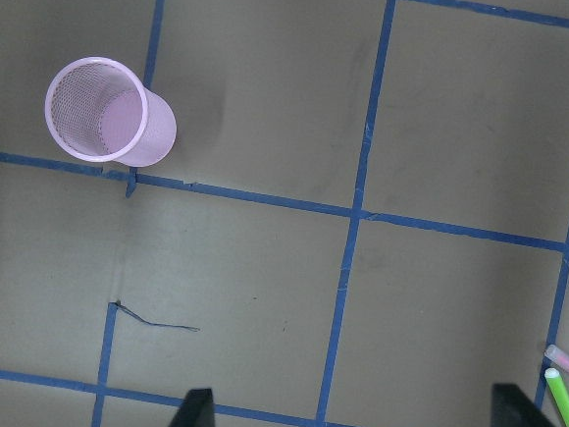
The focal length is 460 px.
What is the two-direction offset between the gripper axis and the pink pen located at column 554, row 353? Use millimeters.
248 mm to the right, 113 mm down
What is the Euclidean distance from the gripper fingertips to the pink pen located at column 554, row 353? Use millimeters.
Around 426 mm
